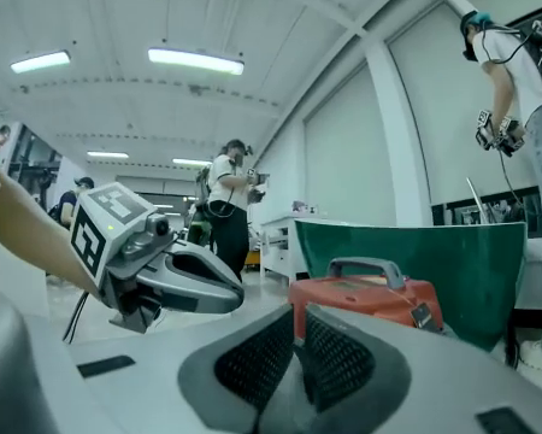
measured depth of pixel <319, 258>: 89.5 cm
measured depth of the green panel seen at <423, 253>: 46.9 cm
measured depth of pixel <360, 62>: 161.2 cm
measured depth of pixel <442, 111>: 88.1 cm
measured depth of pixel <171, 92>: 242.0 cm
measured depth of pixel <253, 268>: 315.0 cm
